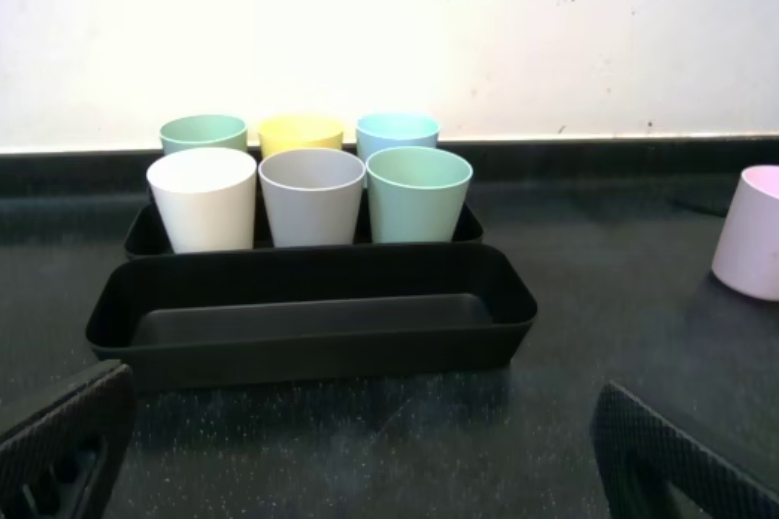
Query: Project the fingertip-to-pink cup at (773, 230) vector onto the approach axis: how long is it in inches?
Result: 9.9 in
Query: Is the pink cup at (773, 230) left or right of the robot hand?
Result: right
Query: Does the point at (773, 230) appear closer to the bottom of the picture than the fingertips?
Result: no
